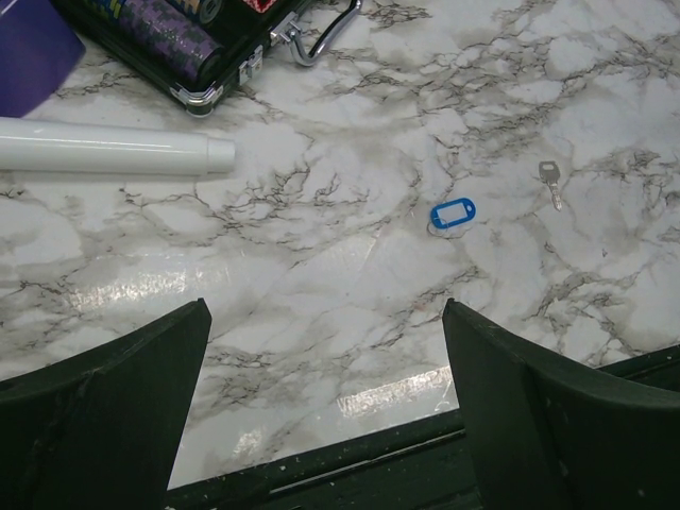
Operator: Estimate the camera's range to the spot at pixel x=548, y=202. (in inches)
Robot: The depth is 16.6 in.
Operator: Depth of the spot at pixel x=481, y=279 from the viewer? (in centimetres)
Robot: Somewhere near 38.5 cm.
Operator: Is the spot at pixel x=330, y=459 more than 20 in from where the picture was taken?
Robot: No.
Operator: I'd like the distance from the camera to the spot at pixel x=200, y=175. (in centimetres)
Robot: It's roughly 33.2 cm from the lens.
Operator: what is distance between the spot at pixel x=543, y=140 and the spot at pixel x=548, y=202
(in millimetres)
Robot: About 67 mm.
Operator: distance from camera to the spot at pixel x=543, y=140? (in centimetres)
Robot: The spot at pixel x=543, y=140 sits about 43.3 cm away.
